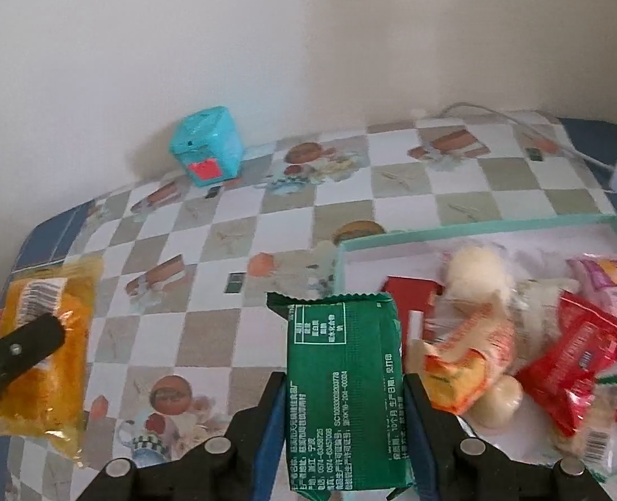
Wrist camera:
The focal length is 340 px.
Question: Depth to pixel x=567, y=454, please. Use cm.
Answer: About 14.6 centimeters

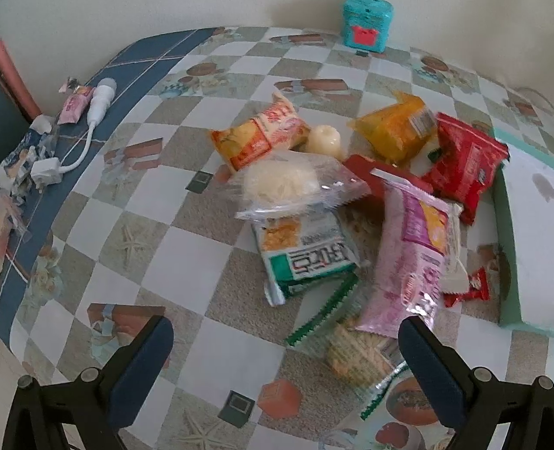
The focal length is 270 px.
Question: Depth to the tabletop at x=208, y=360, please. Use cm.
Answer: About 17.4 centimeters

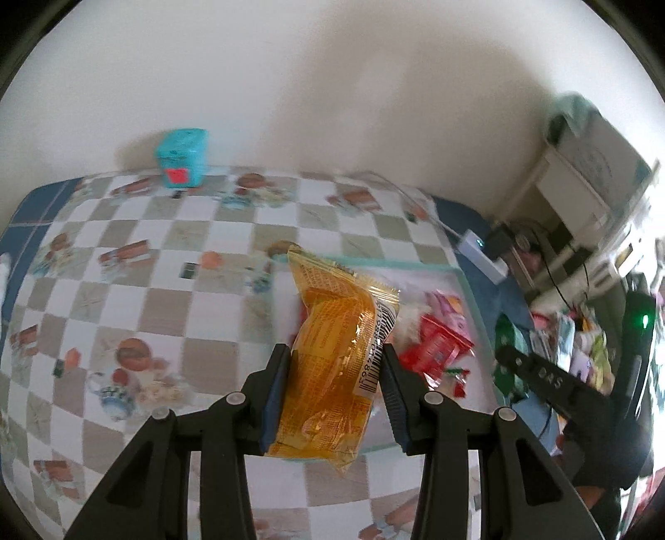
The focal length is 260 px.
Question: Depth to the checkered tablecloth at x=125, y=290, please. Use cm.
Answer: About 25.4 centimeters

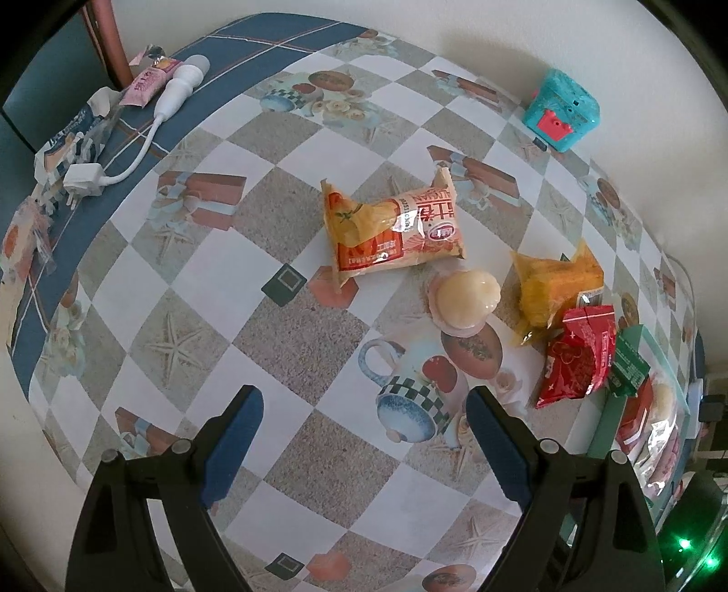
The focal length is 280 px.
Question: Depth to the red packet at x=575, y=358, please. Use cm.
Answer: About 16.3 centimeters

